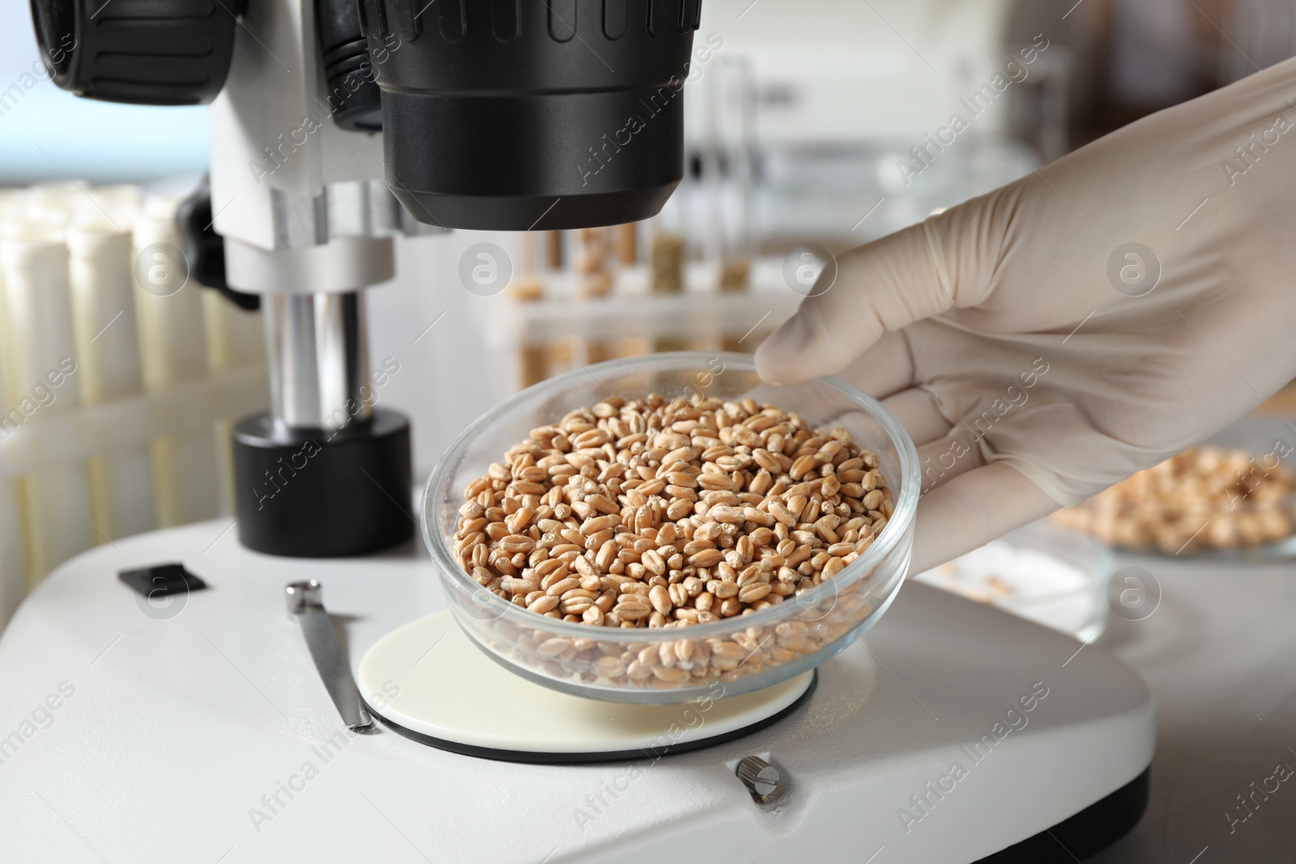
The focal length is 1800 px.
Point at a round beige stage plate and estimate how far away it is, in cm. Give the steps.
Pixel: (541, 717)
Endpoints: (358, 682), (790, 712)
Size in the image = √((790 - 358)² + (712 - 682)²) = 433 px
Actual size ≈ 8.8 cm
Depth = focal length × actual size / size in the image = 1800 × 8.8 / 433 = 36.6 cm
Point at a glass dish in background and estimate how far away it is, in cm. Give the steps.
Pixel: (752, 632)
Endpoints: (433, 559), (911, 520)
Size in the image = √((911 - 433)² + (559 - 520)²) = 480 px
Actual size ≈ 9.4 cm
Depth = focal length × actual size / size in the image = 1800 × 9.4 / 480 = 35.2 cm
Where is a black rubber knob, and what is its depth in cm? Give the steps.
Pixel: (207, 246)
Endpoints: (189, 193), (241, 308)
Size in the image = √((241 - 189)² + (308 - 193)²) = 126 px
Actual size ≈ 3.4 cm
Depth = focal length × actual size / size in the image = 1800 × 3.4 / 126 = 48.6 cm
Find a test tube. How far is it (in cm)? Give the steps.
Pixel: (172, 364)
Endpoints: (153, 198), (189, 520)
Size in the image = √((189 - 153)² + (520 - 198)²) = 324 px
Actual size ≈ 9.5 cm
Depth = focal length × actual size / size in the image = 1800 × 9.5 / 324 = 52.8 cm
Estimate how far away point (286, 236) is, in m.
0.432
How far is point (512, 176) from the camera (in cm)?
34.4
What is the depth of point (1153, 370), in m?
0.418
